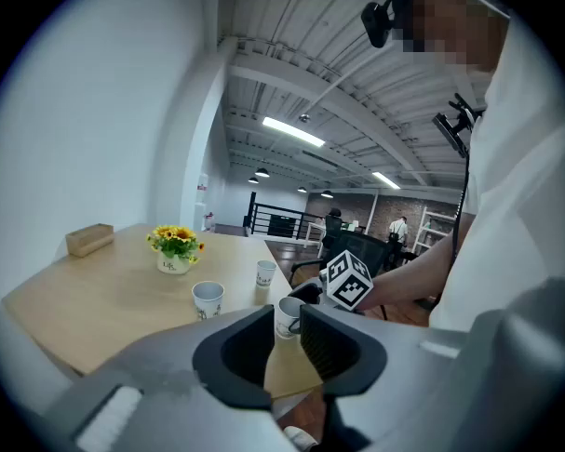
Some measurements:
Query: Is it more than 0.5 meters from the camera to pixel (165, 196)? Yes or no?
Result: yes
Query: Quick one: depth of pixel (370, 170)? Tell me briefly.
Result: Roughly 3.73 meters from the viewpoint.
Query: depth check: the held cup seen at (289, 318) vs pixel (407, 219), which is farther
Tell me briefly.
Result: I think pixel (407, 219).
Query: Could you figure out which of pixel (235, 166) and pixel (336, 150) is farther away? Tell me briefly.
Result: Pixel (235, 166) lies farther out.
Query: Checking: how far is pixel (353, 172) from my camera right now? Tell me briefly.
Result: 4.05 meters or so.
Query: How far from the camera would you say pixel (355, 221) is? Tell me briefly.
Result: 3.50 meters or so.
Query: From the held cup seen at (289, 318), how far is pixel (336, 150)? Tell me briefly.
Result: Somewhere around 4.11 meters.
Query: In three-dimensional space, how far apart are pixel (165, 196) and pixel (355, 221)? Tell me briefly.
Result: Around 3.87 meters.
